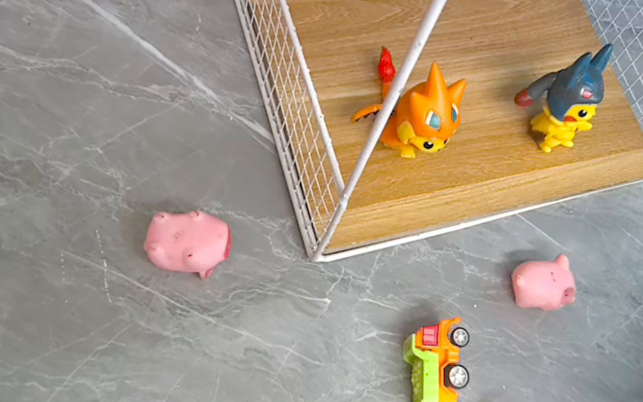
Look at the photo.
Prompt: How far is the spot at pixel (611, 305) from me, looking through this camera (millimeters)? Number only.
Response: 366

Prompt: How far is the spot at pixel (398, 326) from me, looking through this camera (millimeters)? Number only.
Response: 330

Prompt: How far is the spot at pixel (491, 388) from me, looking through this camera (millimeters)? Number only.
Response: 324

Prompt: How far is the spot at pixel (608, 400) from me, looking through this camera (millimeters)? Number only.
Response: 336

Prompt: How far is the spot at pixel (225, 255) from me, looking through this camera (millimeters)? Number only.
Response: 303

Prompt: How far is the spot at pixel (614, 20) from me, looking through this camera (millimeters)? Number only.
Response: 489

